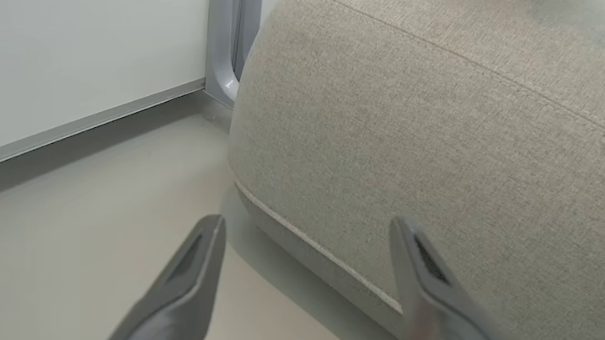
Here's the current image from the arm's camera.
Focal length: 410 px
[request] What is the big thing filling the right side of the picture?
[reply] It looks like a rounded, upholstered piece of furniture covered in beige-grey fabric.
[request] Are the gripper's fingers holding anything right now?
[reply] No, the fingers are open with nothing between them.
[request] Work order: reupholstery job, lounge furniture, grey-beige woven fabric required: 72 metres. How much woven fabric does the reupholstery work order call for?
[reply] 72 metres
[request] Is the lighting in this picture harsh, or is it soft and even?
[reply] The lighting is soft and fairly even, with only gentle shadows.
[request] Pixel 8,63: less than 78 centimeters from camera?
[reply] Yep.
